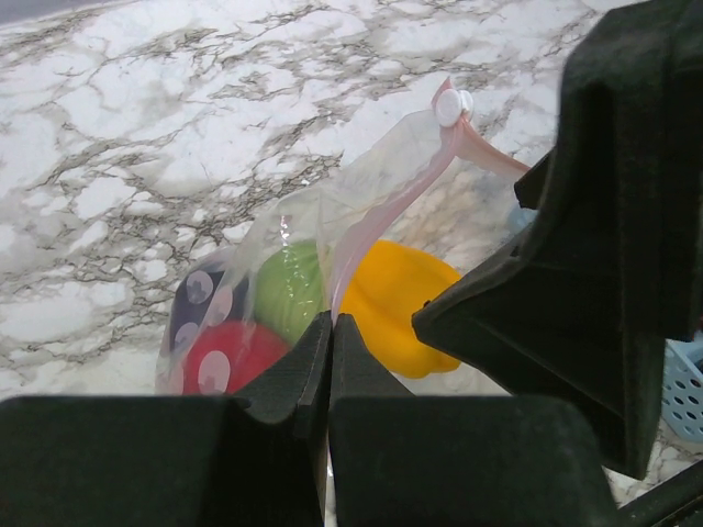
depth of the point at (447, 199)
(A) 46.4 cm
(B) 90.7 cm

(A) 46.4 cm

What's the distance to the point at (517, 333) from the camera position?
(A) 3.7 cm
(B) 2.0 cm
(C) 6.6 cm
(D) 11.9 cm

(D) 11.9 cm

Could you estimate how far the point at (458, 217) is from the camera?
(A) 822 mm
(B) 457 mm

(B) 457 mm

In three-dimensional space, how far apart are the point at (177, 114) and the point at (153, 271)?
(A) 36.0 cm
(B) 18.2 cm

(B) 18.2 cm

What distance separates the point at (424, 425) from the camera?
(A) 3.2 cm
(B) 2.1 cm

(A) 3.2 cm

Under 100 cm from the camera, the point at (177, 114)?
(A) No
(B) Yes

(B) Yes

